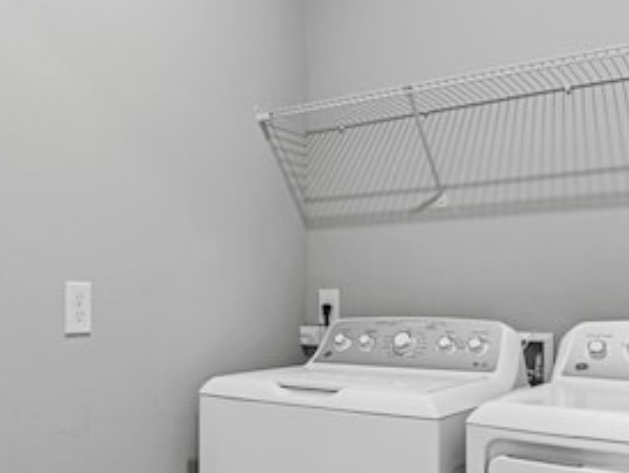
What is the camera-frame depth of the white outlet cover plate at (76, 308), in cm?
165.6
